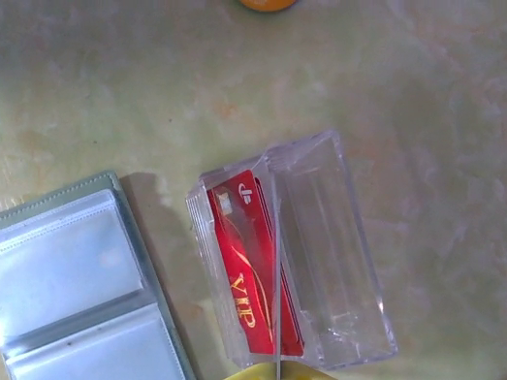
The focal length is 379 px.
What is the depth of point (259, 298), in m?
0.192
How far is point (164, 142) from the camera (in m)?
0.229
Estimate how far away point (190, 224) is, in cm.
22.7
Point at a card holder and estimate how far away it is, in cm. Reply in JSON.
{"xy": [183, 359], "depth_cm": 22.2}
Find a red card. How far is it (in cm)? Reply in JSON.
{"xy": [244, 280], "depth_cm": 19.8}
